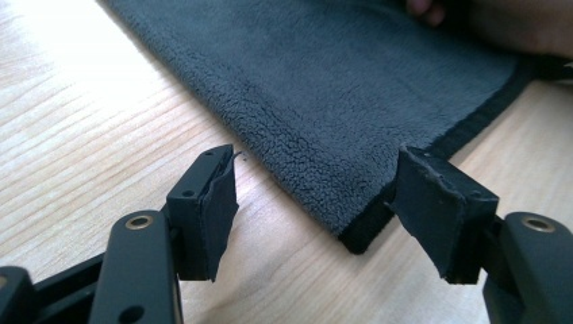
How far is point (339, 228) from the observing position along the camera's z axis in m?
0.111

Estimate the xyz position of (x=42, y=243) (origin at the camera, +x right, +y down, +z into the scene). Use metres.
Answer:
(-0.085, 0.029, 0.102)

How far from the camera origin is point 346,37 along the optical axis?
0.576 ft

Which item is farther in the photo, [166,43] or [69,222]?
[166,43]

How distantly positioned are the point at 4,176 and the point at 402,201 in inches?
5.80

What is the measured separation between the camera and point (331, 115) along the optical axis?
13.4cm

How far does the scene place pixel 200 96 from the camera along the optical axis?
0.142 meters

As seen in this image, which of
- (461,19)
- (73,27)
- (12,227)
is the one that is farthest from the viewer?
(461,19)

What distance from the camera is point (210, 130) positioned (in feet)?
0.443

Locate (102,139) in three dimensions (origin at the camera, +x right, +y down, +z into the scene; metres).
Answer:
(-0.080, -0.010, 0.126)

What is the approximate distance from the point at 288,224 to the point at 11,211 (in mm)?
102

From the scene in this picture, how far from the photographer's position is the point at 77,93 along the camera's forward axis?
0.450 ft

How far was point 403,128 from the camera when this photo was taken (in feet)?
0.440

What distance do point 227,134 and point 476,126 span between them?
12.8 cm

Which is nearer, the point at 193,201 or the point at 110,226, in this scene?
the point at 193,201

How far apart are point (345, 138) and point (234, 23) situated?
0.101m

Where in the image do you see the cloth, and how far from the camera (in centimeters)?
[325,107], 13.7 centimeters

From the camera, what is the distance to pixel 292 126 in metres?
0.124
